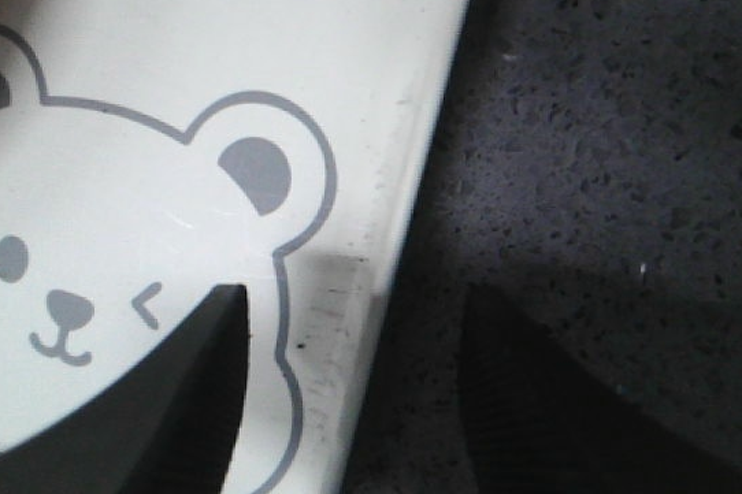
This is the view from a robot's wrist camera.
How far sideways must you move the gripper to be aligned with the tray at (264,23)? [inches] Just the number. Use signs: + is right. -0.8
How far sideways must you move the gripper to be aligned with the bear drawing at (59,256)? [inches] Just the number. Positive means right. -2.6
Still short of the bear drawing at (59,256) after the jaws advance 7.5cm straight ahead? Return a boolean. false
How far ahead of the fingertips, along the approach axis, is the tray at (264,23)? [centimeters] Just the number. 4.2
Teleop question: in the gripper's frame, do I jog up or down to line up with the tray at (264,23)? up
